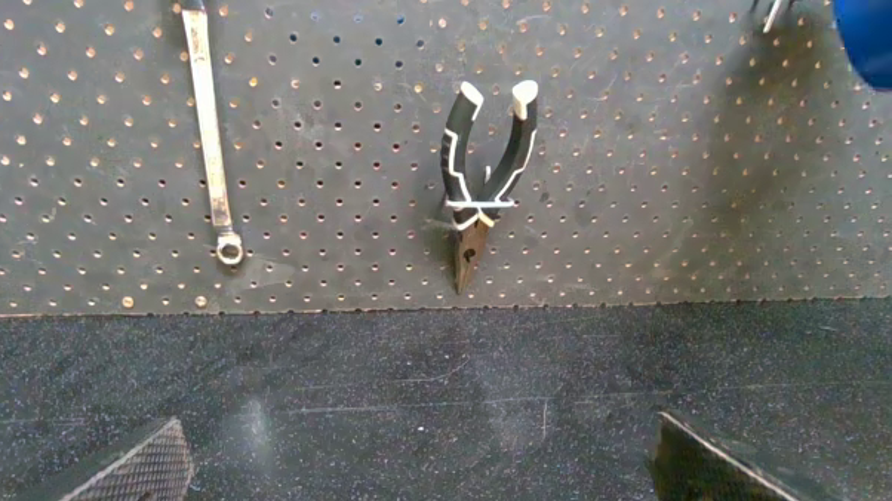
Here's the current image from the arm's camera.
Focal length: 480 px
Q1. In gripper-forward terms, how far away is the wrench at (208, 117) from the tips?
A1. 23 centimetres.

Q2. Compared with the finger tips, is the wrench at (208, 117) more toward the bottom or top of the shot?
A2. Top.

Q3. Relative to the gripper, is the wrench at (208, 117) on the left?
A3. Yes.

